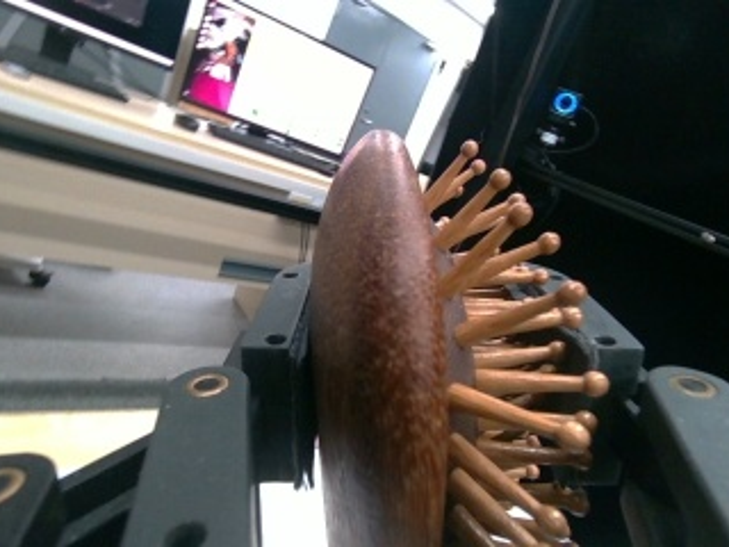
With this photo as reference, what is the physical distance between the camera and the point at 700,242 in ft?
3.618

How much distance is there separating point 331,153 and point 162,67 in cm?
63.9

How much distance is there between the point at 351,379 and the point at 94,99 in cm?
149.8

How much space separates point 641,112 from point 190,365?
5.101 feet

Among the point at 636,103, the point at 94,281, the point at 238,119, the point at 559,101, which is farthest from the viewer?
the point at 94,281

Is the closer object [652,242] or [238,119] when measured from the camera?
[652,242]

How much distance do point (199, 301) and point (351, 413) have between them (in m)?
2.147

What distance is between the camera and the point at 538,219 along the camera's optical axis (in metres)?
1.533

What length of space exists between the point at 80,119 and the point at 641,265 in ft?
4.662

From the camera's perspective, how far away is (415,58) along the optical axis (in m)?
5.097

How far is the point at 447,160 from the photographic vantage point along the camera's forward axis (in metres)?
1.444

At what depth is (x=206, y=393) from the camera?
72 millimetres

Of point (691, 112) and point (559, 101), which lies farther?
point (559, 101)

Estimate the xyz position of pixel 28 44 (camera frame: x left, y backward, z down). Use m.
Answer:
(1.036, -1.518, -0.706)

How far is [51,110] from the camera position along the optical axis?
3.606 feet

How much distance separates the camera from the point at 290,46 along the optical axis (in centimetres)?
167.1

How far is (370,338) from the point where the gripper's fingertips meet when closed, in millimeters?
45

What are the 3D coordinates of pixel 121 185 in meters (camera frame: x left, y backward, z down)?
(0.637, -1.297, -0.230)

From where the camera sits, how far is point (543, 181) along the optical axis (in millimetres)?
1461

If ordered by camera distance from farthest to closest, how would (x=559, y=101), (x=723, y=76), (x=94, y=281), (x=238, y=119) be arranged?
(x=94, y=281) → (x=238, y=119) → (x=559, y=101) → (x=723, y=76)

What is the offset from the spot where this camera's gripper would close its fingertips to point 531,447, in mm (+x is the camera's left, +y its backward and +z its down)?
(-18, 29, 22)

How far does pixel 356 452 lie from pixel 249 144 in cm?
161.9

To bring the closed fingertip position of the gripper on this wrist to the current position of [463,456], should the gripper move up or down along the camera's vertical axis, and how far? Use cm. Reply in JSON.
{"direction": "down", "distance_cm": 2.2}

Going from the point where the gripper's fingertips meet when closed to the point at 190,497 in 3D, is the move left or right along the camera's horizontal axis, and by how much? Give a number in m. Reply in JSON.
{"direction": "left", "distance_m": 0.029}

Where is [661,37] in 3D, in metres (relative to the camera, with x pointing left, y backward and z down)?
(-0.760, -1.249, -0.603)

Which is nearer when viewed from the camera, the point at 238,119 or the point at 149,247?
the point at 149,247

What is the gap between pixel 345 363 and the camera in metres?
0.072
